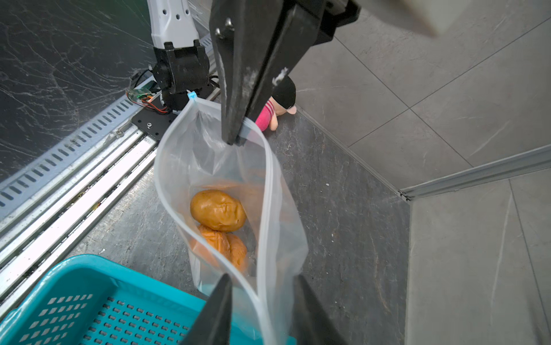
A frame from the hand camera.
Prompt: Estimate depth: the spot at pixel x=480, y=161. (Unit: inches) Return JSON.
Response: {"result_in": 21.4}

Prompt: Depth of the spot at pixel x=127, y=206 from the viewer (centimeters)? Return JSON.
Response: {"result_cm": 34.1}

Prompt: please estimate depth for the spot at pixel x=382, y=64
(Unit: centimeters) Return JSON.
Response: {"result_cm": 48.9}

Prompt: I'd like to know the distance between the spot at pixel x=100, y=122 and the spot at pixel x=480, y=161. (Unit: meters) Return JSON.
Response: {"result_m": 0.942}

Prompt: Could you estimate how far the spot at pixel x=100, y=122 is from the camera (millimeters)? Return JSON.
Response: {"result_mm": 368}

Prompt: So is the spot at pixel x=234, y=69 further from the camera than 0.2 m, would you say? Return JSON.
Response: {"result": false}

